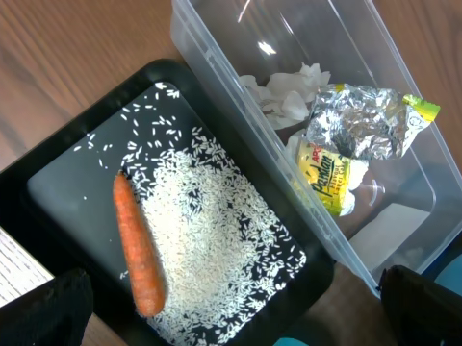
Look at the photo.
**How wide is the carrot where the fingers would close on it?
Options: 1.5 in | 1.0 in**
1.0 in

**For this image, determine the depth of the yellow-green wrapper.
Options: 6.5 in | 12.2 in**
12.2 in

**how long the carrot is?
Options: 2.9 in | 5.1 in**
5.1 in

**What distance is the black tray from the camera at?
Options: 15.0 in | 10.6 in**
10.6 in

